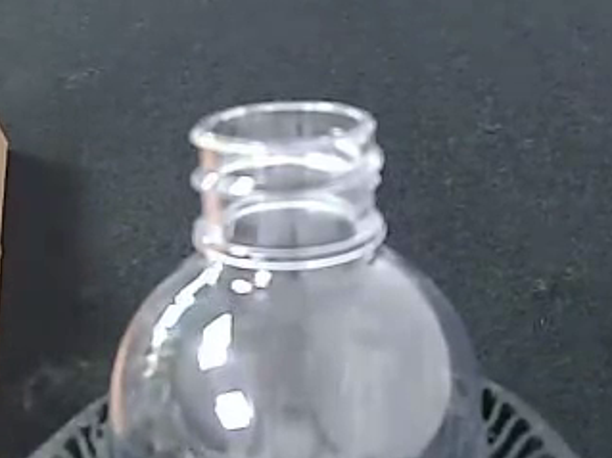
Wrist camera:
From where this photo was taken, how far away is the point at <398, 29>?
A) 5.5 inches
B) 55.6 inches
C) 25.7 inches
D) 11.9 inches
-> D
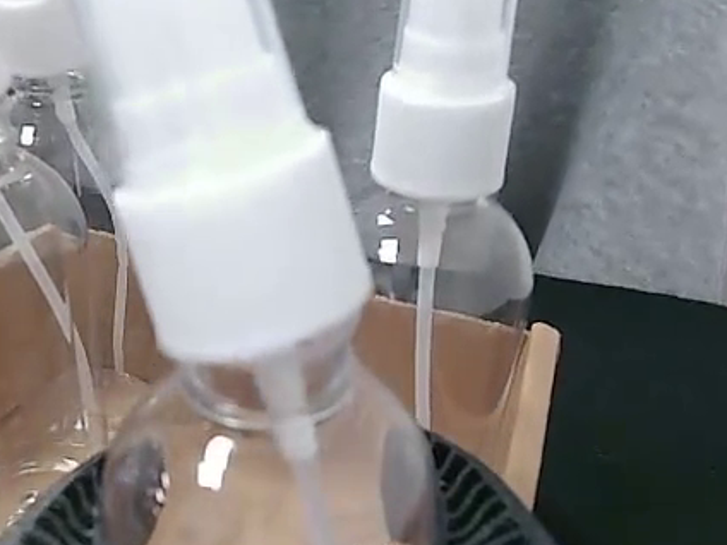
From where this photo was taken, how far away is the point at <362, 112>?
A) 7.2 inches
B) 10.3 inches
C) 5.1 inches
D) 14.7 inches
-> D
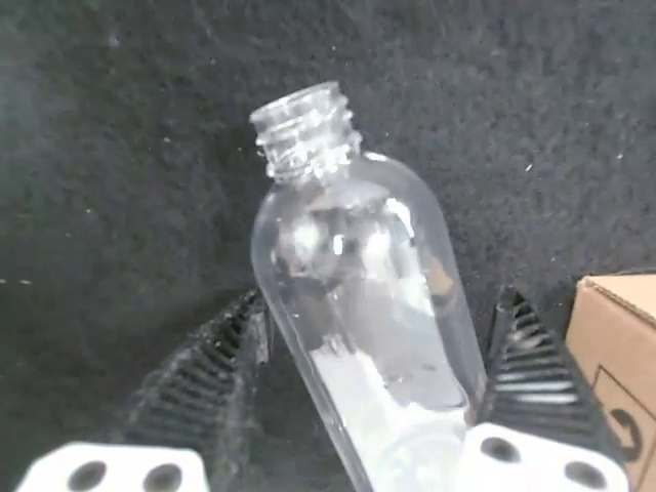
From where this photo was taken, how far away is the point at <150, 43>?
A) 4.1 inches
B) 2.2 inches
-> A
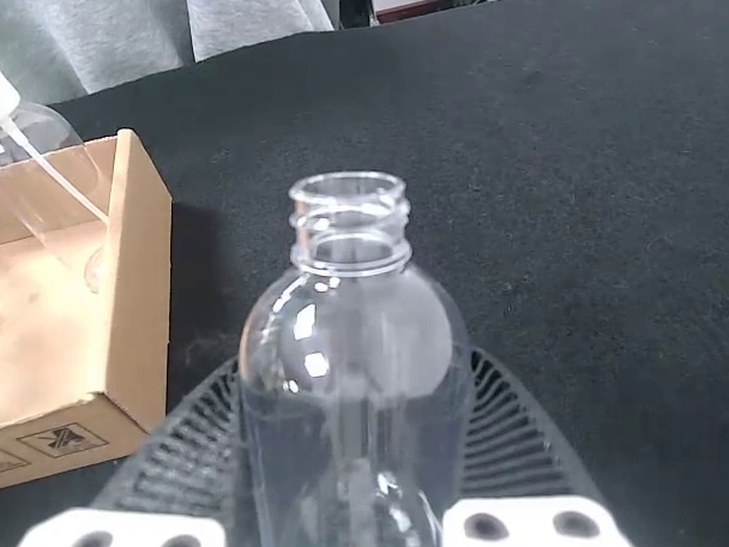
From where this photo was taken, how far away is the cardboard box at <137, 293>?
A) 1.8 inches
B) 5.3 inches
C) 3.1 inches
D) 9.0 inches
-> D
